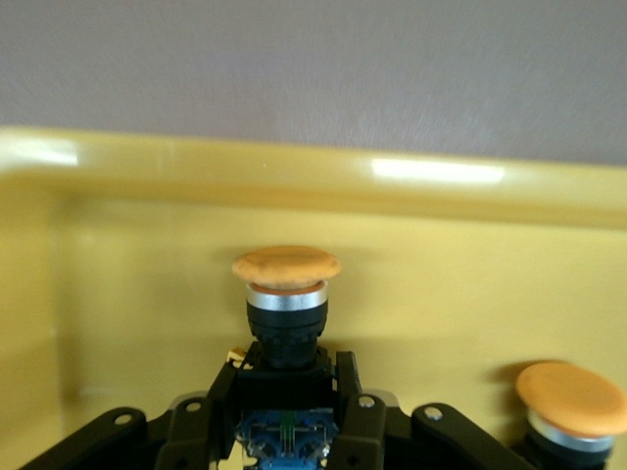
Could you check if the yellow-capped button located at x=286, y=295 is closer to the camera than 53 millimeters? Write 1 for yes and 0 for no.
0
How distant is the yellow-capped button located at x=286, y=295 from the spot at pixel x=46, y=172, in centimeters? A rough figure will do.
9
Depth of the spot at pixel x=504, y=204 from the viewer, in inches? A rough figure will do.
5
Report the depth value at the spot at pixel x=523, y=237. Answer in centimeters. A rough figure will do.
16
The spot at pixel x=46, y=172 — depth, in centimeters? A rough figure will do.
12
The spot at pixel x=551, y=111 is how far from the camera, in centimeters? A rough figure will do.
15
